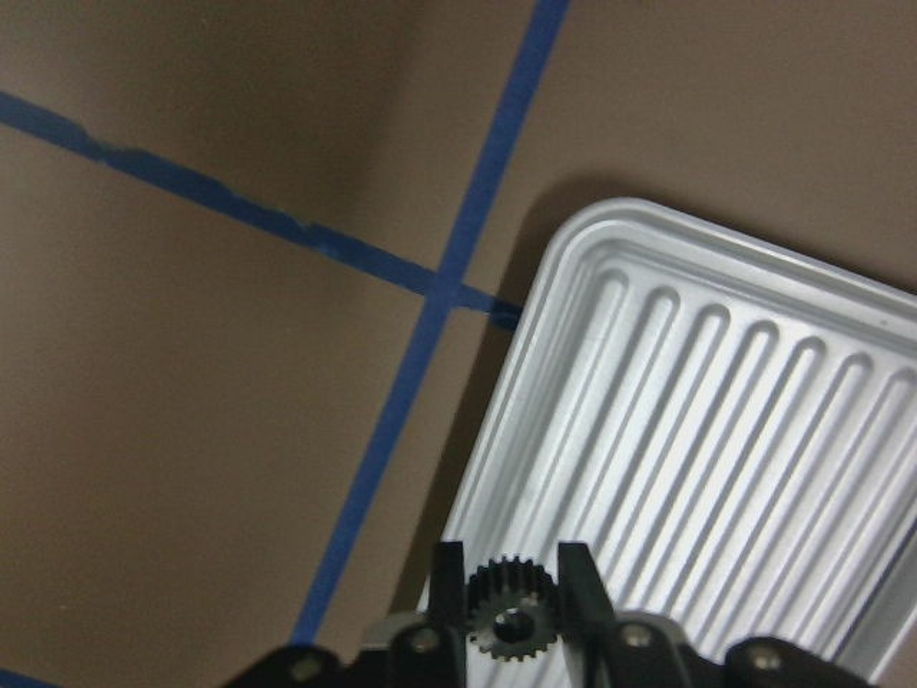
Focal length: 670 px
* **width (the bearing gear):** 1.7 centimeters
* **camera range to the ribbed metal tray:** 25.8 centimeters
